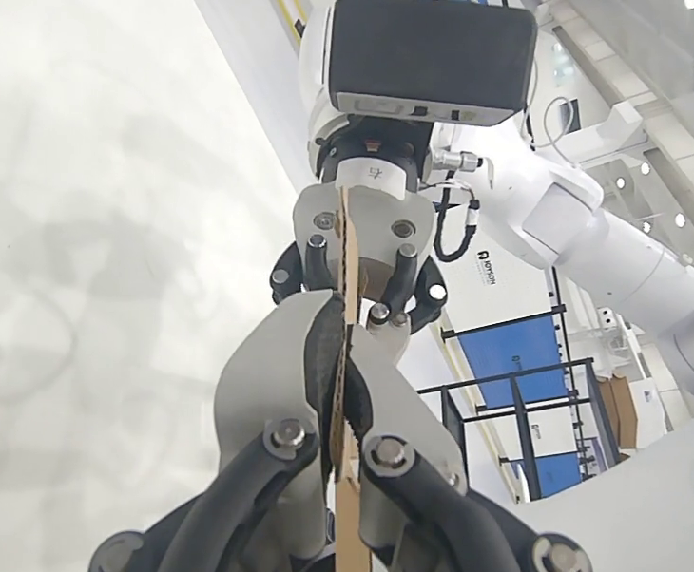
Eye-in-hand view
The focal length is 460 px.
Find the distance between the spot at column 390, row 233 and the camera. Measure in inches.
9.1 in
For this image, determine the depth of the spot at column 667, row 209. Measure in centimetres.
525.6 cm
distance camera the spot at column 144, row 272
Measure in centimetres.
36.8 cm
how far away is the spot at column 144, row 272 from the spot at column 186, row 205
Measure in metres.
0.101 m
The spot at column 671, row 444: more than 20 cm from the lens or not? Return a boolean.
True
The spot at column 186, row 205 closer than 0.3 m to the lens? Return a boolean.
False
